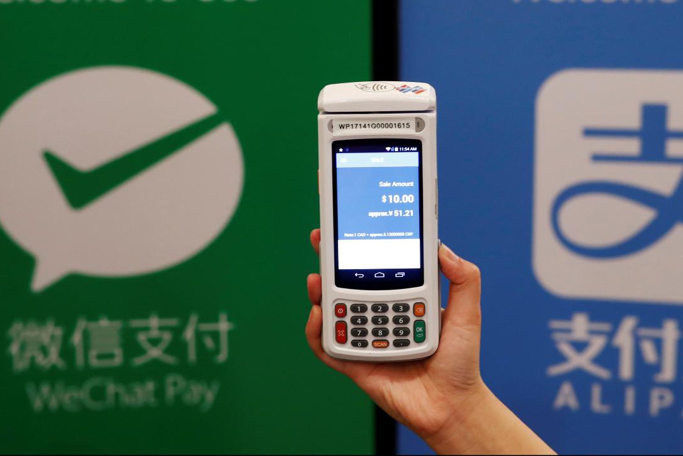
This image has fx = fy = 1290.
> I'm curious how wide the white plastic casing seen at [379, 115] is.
79 mm
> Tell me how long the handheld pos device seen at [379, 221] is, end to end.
190 mm
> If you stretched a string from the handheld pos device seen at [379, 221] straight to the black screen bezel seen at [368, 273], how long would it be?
37 mm
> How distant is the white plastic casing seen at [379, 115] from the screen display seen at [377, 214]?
68 mm
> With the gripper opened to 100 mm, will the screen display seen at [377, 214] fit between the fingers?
Yes
